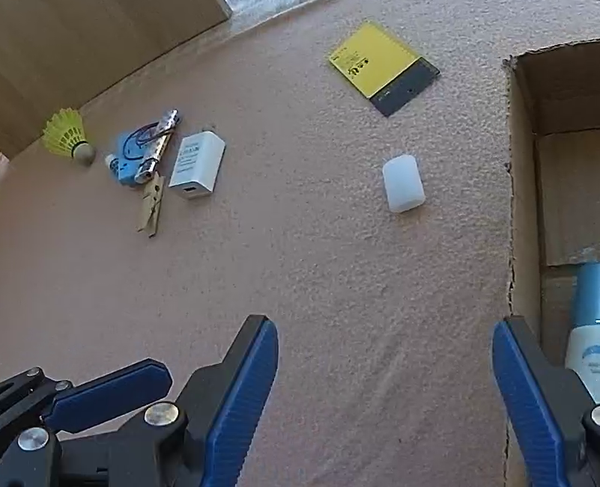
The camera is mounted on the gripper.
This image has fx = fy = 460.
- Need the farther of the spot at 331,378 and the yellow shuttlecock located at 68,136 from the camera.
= yellow shuttlecock located at 68,136
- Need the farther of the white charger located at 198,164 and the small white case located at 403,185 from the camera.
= white charger
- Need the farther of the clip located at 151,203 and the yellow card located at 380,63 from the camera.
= clip
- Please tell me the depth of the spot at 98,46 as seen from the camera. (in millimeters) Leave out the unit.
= 519
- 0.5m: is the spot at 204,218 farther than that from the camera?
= no
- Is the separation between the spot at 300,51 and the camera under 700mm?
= yes
